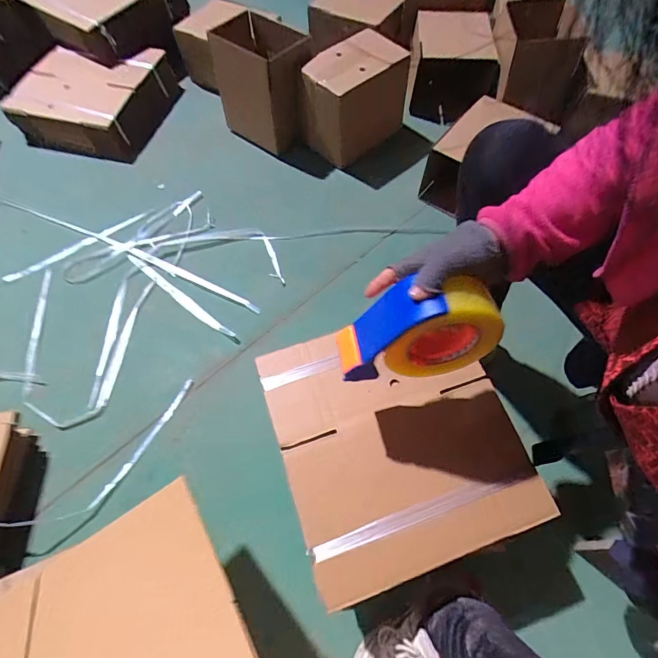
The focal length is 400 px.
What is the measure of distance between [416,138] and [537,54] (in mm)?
346

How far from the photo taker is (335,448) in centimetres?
53.4

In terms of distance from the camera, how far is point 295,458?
529 millimetres

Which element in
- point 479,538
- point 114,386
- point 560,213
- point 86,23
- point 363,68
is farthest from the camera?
point 86,23

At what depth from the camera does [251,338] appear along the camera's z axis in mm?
838

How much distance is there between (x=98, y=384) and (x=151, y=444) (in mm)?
186

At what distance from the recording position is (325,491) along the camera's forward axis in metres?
0.515

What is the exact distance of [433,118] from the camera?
1.173 metres

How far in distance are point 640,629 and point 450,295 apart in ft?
2.098

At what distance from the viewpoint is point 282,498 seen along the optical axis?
2.390 ft

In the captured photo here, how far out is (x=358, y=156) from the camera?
110.9 centimetres

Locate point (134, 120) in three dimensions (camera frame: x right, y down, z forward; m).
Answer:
(-0.575, -0.618, 1.192)

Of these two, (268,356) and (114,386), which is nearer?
(268,356)

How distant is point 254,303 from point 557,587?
757 millimetres

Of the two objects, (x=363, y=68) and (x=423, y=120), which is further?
(x=423, y=120)

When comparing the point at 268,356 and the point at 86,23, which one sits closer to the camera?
the point at 268,356

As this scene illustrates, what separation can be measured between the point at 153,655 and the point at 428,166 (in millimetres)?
1037

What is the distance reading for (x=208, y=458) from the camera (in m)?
0.746

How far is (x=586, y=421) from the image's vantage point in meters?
0.704

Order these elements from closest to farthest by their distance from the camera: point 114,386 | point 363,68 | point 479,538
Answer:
point 479,538, point 114,386, point 363,68

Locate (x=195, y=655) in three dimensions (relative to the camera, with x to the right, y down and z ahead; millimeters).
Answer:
(-155, 378, 458)

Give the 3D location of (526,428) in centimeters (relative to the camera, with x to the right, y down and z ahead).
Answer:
(35.9, 18.2, 71.8)

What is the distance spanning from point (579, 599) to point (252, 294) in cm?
81.0
